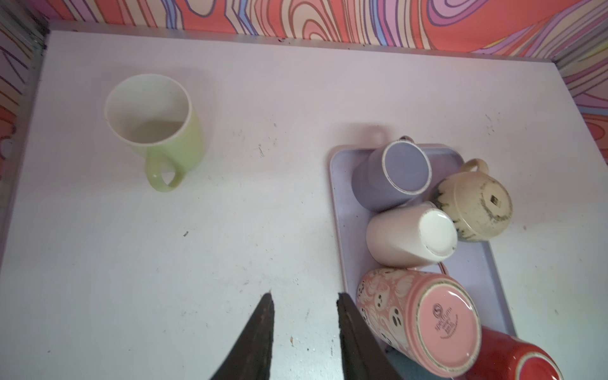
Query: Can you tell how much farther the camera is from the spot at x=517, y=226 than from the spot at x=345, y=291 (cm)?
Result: 10.0
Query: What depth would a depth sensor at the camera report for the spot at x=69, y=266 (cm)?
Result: 25.8
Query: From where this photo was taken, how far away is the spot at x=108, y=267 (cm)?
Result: 26.5
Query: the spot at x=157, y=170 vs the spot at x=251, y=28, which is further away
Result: spot at x=251, y=28
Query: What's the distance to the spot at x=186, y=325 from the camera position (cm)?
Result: 26.5
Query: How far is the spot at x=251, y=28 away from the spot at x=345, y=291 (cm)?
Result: 47.2
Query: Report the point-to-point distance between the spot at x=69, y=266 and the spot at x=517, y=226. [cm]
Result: 70.5
